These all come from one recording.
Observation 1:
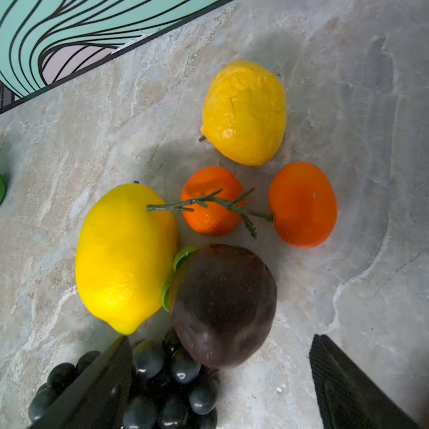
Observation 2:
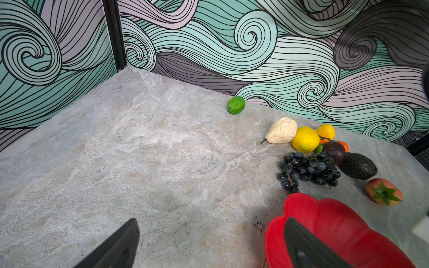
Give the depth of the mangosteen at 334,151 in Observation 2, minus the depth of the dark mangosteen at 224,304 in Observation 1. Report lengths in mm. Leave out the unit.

289

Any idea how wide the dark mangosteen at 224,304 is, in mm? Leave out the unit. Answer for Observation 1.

54

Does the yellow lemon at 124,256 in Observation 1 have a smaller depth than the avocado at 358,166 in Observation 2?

yes

